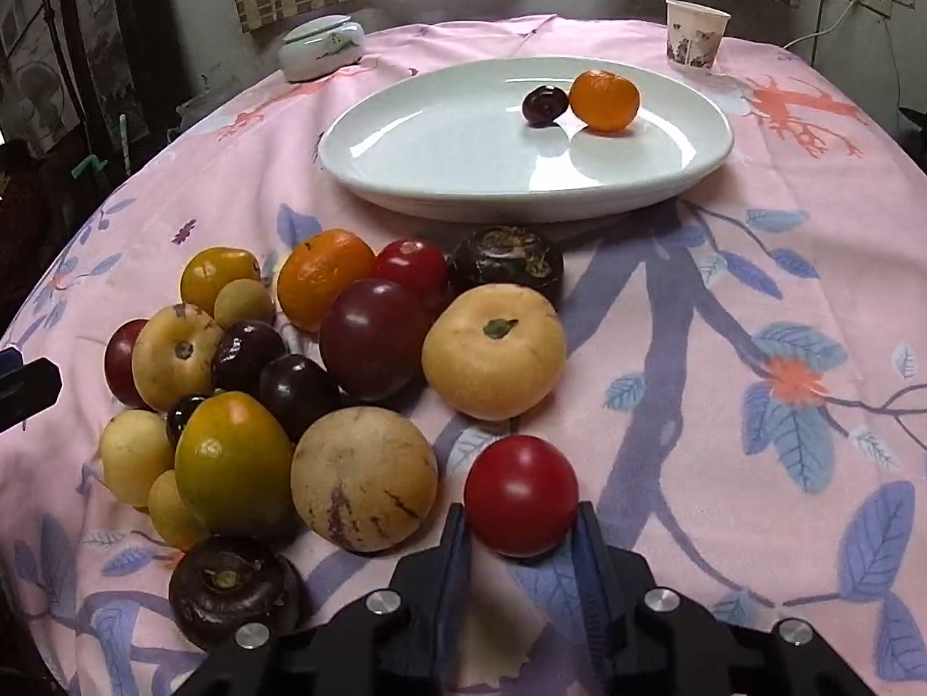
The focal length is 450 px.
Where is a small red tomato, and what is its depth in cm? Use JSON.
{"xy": [522, 494], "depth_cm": 10.7}
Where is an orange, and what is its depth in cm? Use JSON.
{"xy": [604, 101], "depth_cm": 23.2}
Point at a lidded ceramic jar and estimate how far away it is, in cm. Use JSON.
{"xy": [322, 47], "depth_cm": 43.6}
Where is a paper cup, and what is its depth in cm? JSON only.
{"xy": [695, 36], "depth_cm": 32.9}
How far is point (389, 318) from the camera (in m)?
0.136
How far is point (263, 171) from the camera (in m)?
0.281
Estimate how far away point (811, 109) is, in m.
0.296
